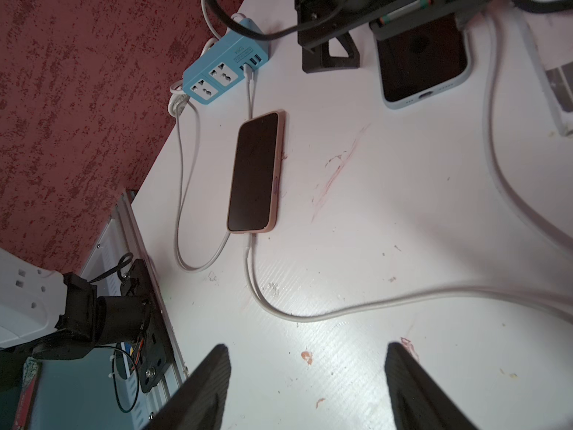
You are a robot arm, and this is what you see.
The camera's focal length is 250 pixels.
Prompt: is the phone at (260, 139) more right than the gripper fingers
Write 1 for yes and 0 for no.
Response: 0

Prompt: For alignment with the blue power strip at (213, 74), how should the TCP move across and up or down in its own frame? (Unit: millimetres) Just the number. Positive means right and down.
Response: -146, -100

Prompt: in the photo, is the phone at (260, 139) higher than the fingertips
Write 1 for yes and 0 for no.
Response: 1

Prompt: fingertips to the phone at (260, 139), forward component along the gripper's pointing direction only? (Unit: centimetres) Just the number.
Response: 27.1

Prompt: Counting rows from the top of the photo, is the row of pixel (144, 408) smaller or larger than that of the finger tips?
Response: larger

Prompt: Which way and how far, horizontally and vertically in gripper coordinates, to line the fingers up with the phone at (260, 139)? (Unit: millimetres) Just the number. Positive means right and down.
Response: -60, -27

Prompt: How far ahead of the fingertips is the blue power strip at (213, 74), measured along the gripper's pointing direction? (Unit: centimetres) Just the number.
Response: 38.1

